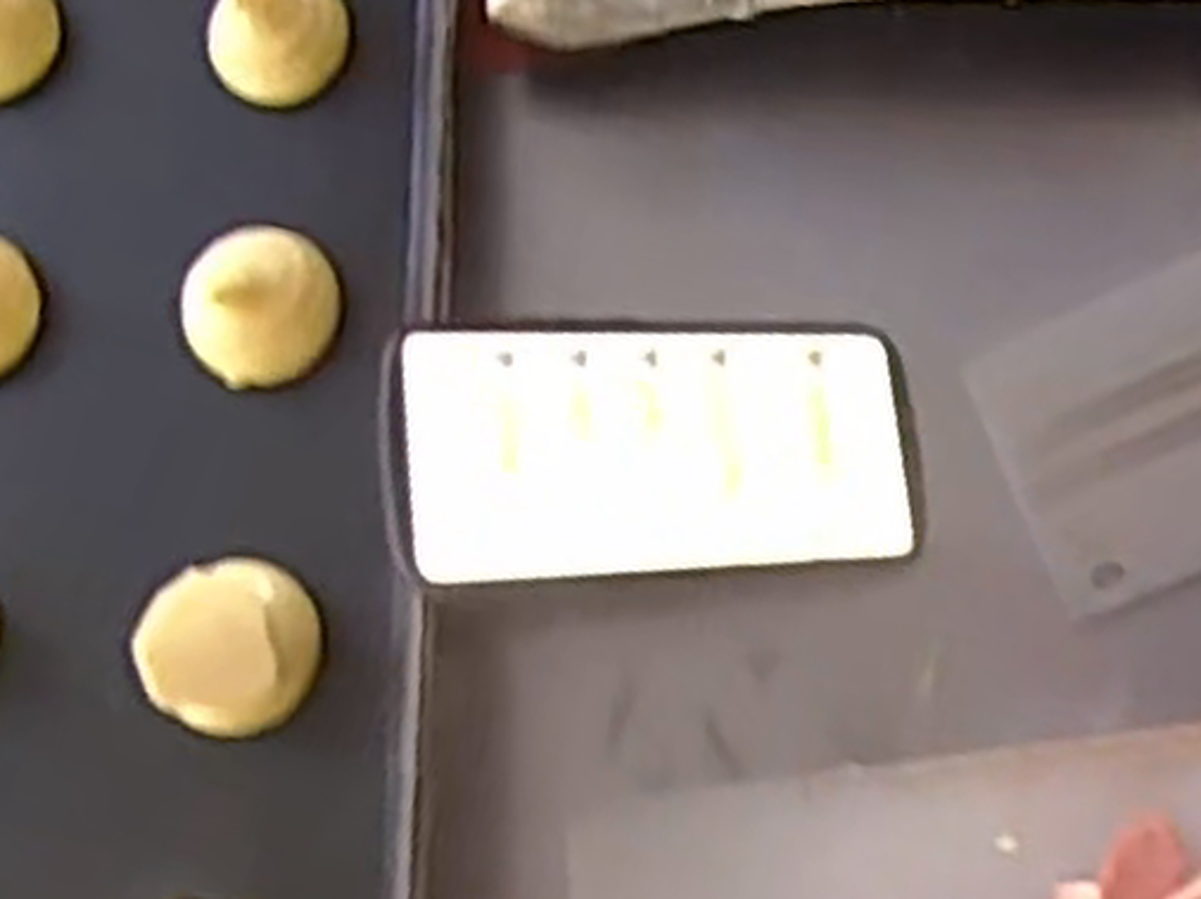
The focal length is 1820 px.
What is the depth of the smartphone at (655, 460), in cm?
55.1
